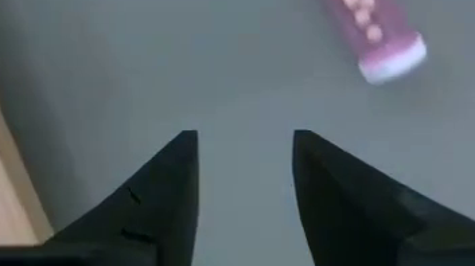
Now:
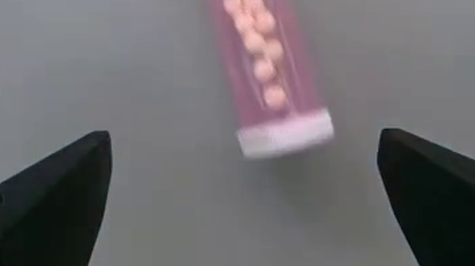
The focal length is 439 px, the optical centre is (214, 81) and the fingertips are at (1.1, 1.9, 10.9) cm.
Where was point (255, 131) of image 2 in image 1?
[371, 64]
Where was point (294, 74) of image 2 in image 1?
[387, 16]
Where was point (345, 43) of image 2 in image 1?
out of view
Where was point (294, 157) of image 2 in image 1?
[399, 75]
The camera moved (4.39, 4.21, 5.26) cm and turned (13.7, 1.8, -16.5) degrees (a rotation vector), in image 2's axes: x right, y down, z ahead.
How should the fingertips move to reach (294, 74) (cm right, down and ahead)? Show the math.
Match in image 1: (387, 16)
Lens distortion: small
With the camera's turn undone = (387, 16) rotated by (-13.7, -1.8, 16.5) degrees = (369, 170)
Disparity in y = 170 - 74 = 96 px
Pixels from centre = 170 - 81 = 89 px
Depth = (focal length · move down - pixels from centre · move ahead) / disparity = (439 · 4.21 - 89 · 5.26) / 96 = (1848.19 - 468.14) / 96 = 1380.05 / 96 = 14.4 cm
Right of the camera = (x - centre x) · depth / focal length = (294 - 214) · 14.4 / 439 = 2.6 cm
Down from the camera = (y - centre y) · depth / focal length = (74 - 81) · 14.4 / 439 = -0.2 cm
From the fingertips = (right, down, depth) - fingertips = (2.6, -0.2, 14.4) - (1.1, 1.9, 10.9) = (1.5, -2.1, 3.5) cm
Between the fingers? no
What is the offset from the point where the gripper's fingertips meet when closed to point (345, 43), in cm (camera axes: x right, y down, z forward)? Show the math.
Match in image 1: out of view, so can't triangulate
Depth by eye ≈ 14.2 cm
Right of the camera = (x - centre x) · depth / focal length = (345 - 214) · 14.2 / 439 = 4.2 cm
Down from the camera = (y - centre y) · depth / focal length = (43 - 81) · 14.2 / 439 = -1.2 cm
From the fingertips = (right, down, depth) - fingertips = (4.2, -1.2, 14.2) - (1.1, 1.9, 10.9) = (3.1, -3.1, 3.3) cm
Between the fingers? no
